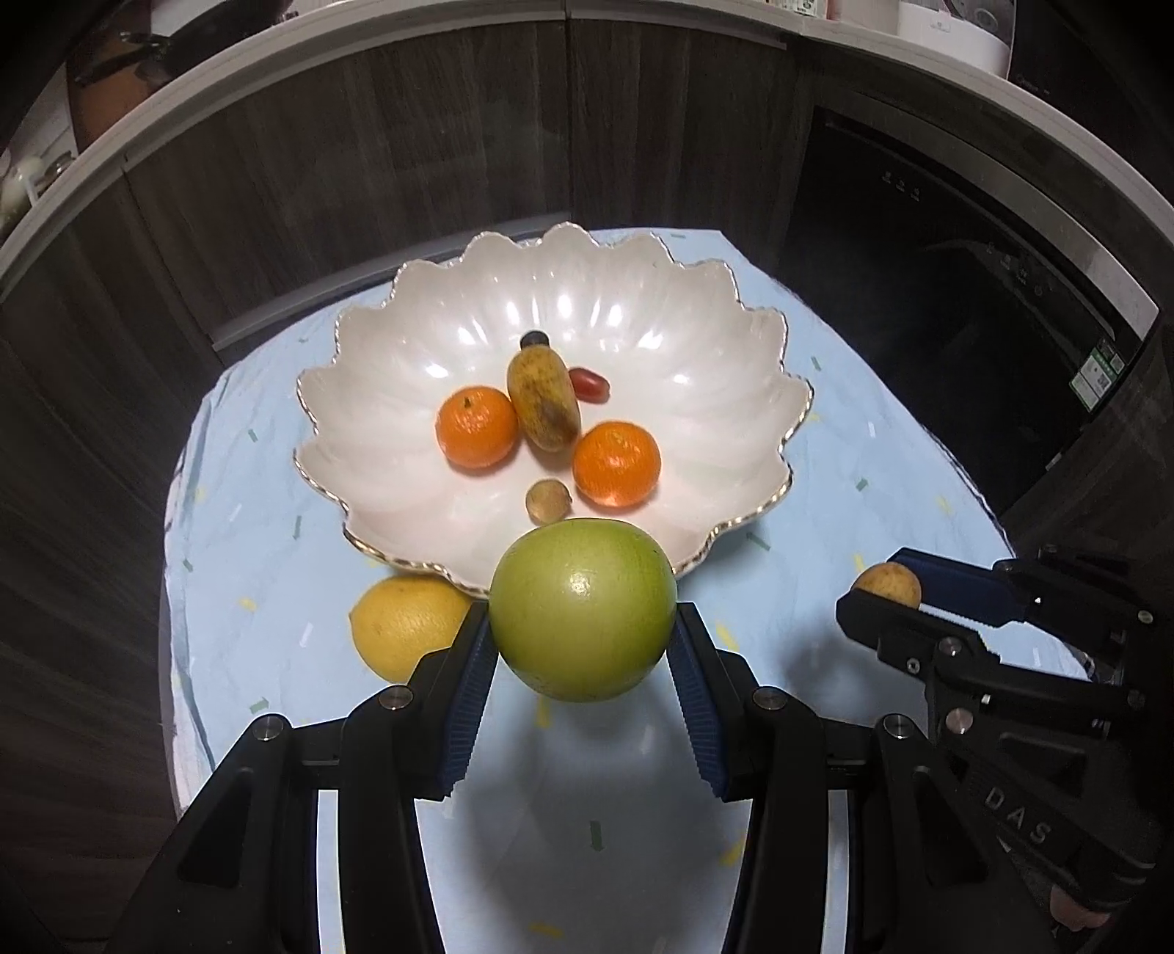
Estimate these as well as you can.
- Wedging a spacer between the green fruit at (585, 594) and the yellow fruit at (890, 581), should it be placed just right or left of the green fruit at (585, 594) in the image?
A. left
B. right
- B
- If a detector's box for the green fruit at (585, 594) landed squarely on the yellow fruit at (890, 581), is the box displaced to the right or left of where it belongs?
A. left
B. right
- B
